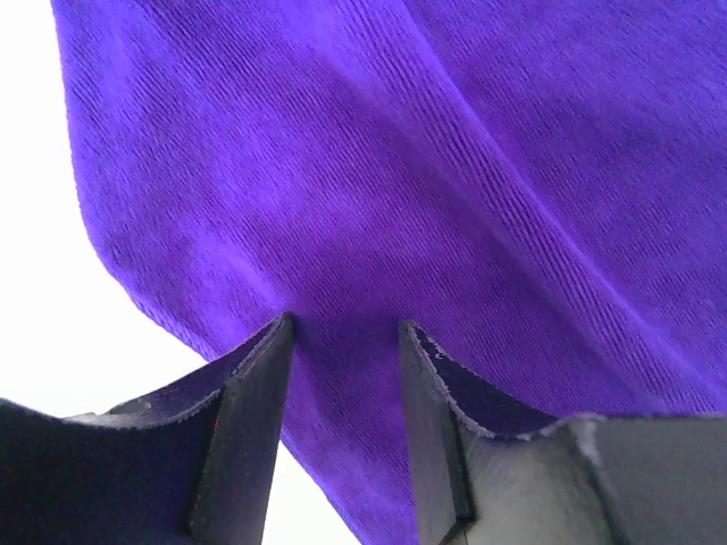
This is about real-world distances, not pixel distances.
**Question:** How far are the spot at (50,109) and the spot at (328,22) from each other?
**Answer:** Approximately 88 mm

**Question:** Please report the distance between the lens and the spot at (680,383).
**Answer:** Approximately 150 mm

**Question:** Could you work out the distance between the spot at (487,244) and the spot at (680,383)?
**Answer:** Approximately 85 mm

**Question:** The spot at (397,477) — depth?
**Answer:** Approximately 167 mm

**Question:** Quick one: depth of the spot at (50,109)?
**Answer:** Approximately 132 mm

